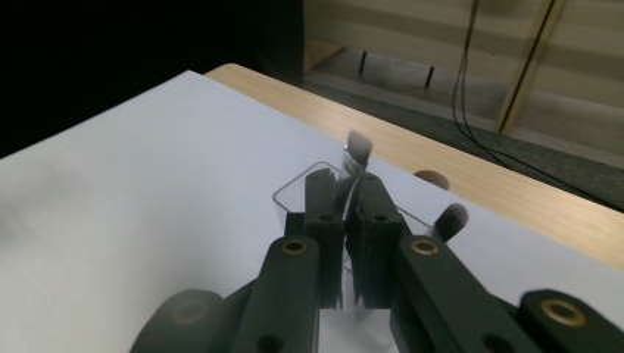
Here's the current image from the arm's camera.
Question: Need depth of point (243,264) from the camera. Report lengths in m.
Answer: 0.336 m

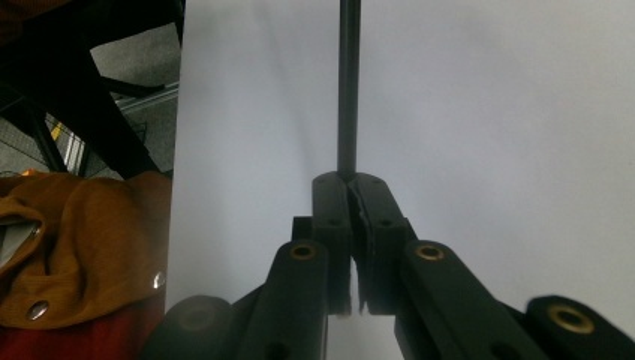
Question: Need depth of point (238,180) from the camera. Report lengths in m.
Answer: 0.221 m

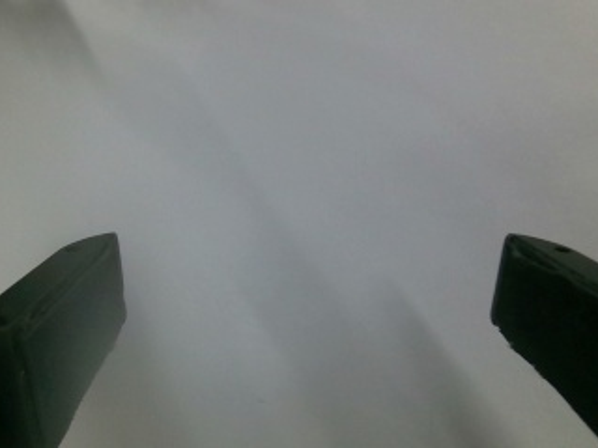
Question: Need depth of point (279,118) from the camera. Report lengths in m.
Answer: 0.183 m

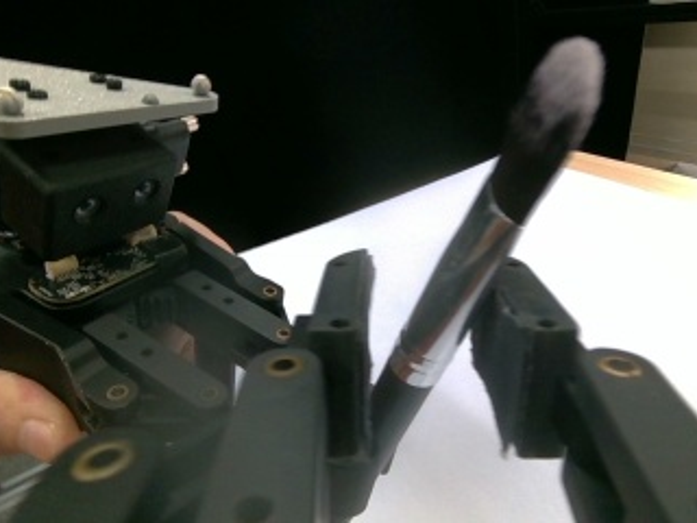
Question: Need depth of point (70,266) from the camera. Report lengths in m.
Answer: 0.146 m

